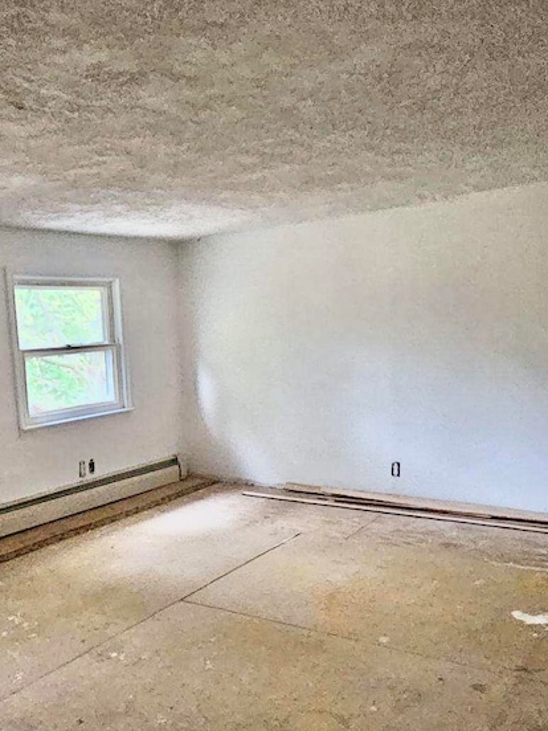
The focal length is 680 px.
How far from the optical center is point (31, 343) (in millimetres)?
5194

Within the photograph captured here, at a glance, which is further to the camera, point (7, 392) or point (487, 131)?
point (7, 392)

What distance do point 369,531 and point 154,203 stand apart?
263 cm

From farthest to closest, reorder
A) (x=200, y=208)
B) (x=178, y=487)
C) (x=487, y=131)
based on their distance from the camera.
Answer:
1. (x=178, y=487)
2. (x=200, y=208)
3. (x=487, y=131)

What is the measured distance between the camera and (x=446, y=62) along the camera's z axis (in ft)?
7.70

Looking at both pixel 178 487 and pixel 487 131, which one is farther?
pixel 178 487

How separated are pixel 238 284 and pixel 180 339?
832 millimetres

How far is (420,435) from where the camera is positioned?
5.17 meters

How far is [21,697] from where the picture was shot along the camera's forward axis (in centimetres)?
272

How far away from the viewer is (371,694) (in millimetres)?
2607

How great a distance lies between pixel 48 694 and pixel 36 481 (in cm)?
256

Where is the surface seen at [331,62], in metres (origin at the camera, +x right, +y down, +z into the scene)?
(0.19, -0.96, 2.31)

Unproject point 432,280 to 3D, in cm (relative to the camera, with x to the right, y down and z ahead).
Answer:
(117, -61, 507)

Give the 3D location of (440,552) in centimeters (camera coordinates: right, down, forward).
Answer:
(106, 120, 420)

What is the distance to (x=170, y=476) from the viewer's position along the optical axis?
630 centimetres

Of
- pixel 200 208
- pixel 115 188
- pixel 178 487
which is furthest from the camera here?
pixel 178 487

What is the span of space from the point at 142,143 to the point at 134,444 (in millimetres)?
3371

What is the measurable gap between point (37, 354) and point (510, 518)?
3669 mm

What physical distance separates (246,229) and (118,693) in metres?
4.08

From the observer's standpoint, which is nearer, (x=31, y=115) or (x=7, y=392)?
(x=31, y=115)

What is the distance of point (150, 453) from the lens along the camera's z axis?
20.2 feet

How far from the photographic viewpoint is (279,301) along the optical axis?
19.2 ft

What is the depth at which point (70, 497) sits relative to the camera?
17.4 feet
